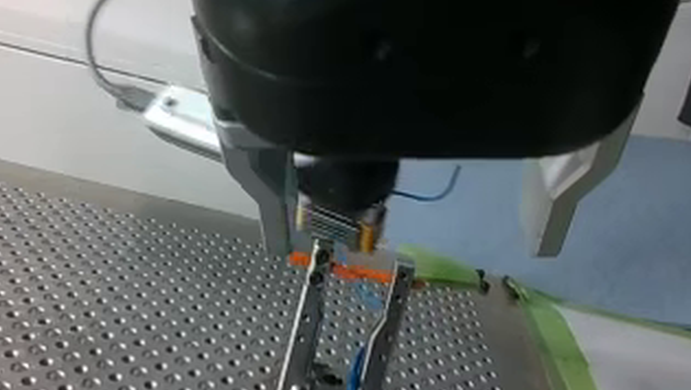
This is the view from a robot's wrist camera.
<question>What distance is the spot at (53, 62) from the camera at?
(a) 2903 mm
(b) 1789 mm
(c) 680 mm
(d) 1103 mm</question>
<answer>d</answer>
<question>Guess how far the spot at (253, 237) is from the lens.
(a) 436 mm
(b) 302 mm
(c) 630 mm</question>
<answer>c</answer>
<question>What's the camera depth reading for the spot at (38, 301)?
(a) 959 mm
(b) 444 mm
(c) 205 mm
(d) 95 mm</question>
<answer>b</answer>
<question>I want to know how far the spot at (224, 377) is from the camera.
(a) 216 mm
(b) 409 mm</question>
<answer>b</answer>
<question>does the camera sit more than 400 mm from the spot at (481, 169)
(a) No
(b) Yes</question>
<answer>b</answer>
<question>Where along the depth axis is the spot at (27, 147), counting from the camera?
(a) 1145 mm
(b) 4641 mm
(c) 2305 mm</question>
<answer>a</answer>
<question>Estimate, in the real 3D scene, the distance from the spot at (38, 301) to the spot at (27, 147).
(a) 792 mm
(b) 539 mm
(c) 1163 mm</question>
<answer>a</answer>
